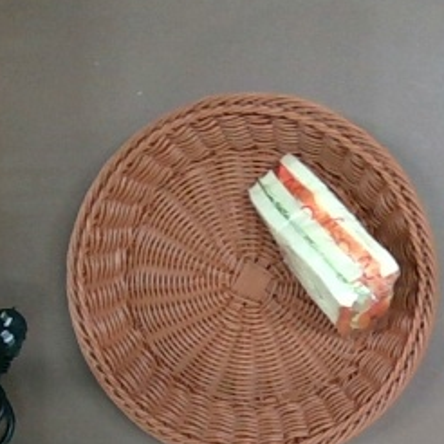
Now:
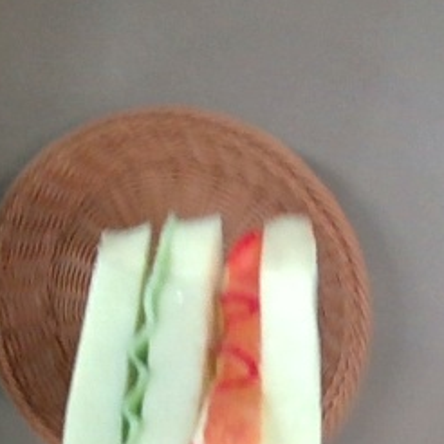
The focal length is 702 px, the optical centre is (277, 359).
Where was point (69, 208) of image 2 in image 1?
[131, 221]
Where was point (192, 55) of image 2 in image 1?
[203, 57]
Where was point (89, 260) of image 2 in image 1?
[159, 265]
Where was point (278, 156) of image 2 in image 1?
[312, 113]
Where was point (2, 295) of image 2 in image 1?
[92, 315]
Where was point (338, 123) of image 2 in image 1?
[349, 78]
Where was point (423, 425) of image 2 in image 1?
out of view
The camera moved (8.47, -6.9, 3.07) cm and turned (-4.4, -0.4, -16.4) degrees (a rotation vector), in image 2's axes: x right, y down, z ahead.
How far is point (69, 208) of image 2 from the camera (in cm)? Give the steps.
In image 1: (131, 221)
Lens distortion: small
Corrected for the turn = (131, 221) rotated by (4.4, 0.4, 16.4) degrees = (187, 129)
Parallax in x = 187 - 69 = 118 px
Pixels from centre = 187 - 277 = -90 px
Depth = (focal length * move right - pixels from centre * move ahead) / parallax = (702 * 8.47 - (-90) * 3.07) / 118 = (5945.94 - (-276.3)) / 118 = 6222.24 / 118 = 52.7 cm
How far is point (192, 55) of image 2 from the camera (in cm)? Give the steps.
In image 1: (203, 57)
Lens distortion: small
Corrected for the turn = (203, 57) rotated by (4.4, 0.4, 16.4) degrees = (305, -17)
Parallax in x = 305 - 192 = 113 px
Pixels from centre = 305 - 277 = 28 px
Depth = (focal length * move right - pixels from centre * move ahead) / parallax = (702 * 8.47 - 28 * 3.07) / 113 = (5945.94 - 85.96) / 113 = 5859.98 / 113 = 51.9 cm
